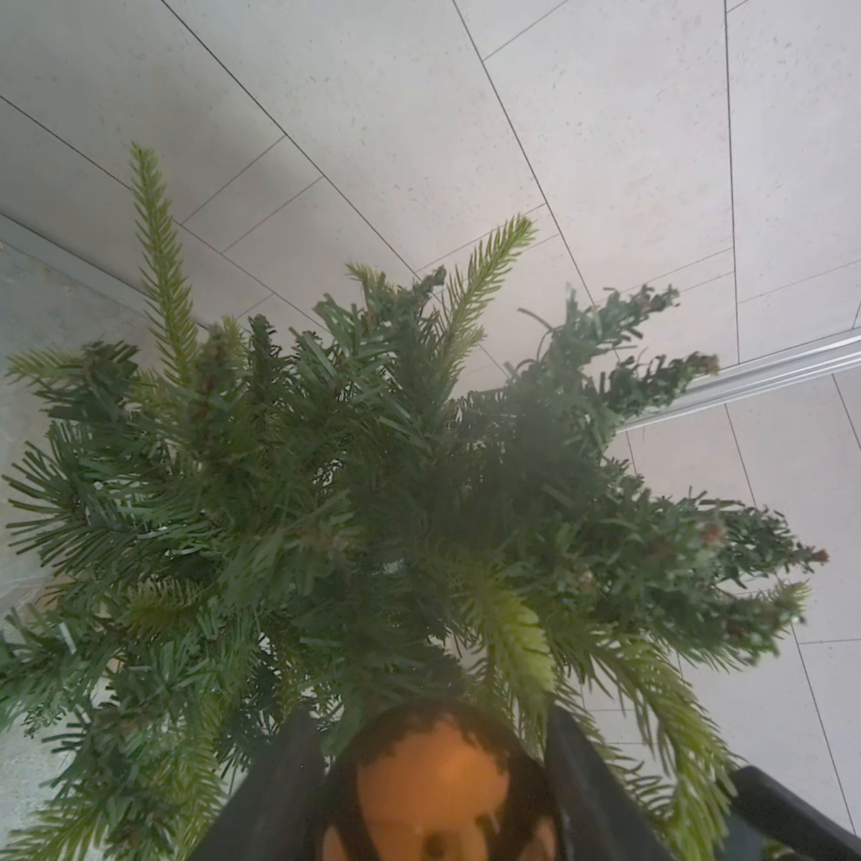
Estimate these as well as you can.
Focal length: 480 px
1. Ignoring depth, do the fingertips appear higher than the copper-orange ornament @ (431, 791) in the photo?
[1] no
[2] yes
2
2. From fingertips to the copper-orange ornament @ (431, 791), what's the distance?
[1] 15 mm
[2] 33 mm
2
